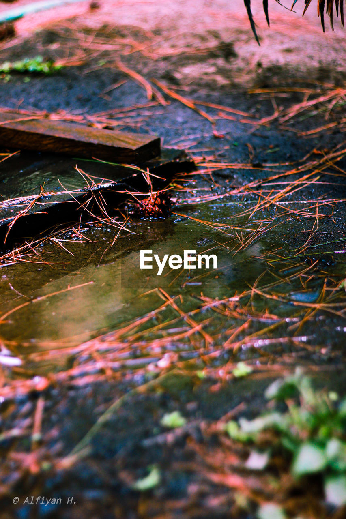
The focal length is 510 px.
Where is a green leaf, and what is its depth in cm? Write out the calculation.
Location: (309, 460)
Endpoints: (292, 472), (323, 449)
Size in the image = sqrt((323 - 292)^2 + (472 - 449)^2) = 39 px
True size: about 3.5 cm
Distance = focal length * true size / size in the image = 510 * 3.5 / 39 = 45.8 cm
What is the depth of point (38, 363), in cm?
57.6
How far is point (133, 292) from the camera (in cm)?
67.2
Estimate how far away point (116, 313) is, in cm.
63.8
